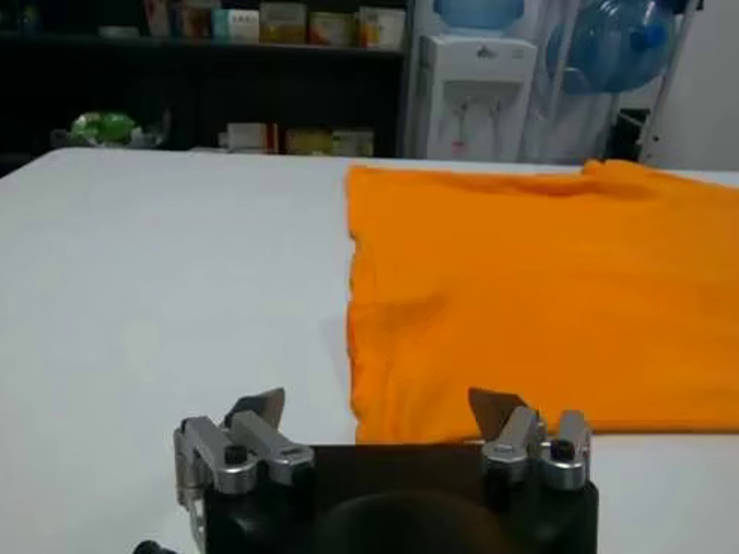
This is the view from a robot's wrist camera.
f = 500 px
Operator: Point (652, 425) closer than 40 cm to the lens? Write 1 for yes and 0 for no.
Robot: 1
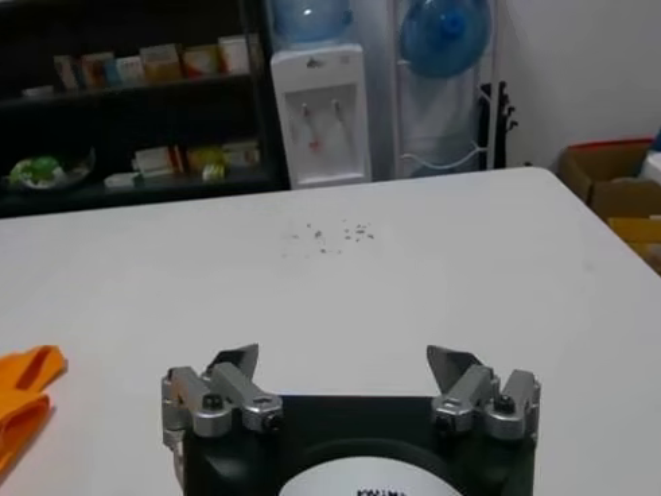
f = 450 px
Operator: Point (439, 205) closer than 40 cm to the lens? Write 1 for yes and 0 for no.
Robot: 0
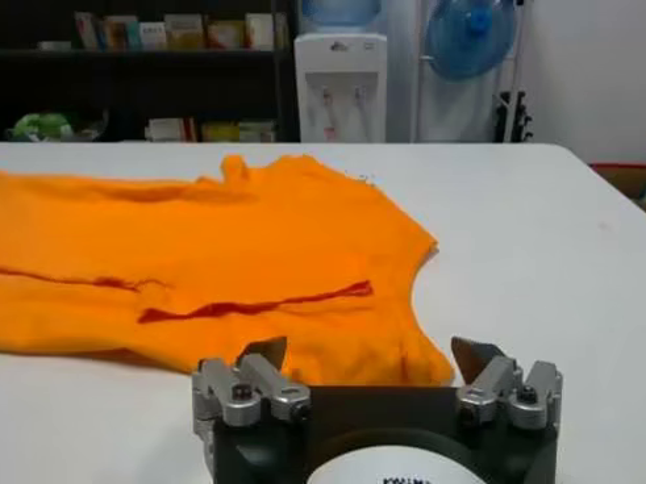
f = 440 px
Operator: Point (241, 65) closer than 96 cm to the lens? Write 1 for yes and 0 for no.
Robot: 0
